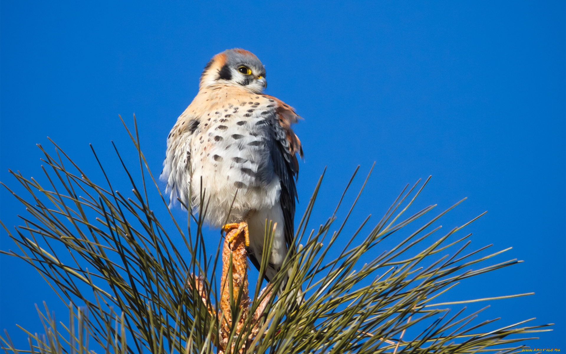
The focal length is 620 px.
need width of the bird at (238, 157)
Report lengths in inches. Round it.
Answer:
5in.
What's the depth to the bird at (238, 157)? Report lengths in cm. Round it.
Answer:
54cm.
